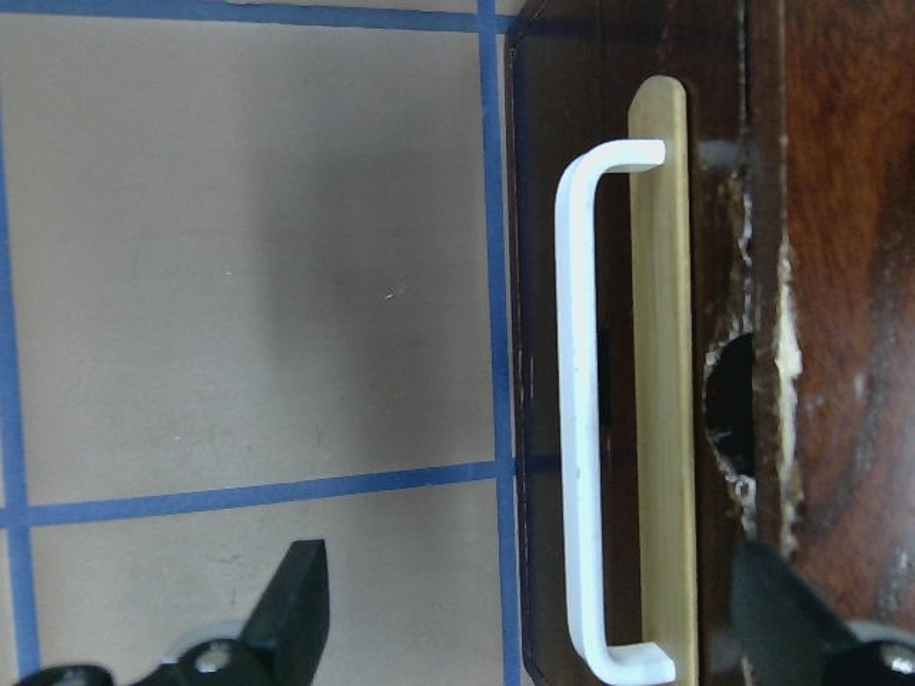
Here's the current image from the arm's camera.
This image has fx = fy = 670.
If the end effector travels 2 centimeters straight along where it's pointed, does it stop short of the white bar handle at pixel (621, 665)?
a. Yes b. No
a. Yes

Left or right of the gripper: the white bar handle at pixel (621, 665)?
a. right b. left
a. right

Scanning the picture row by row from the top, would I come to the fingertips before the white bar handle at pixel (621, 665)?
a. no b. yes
b. yes

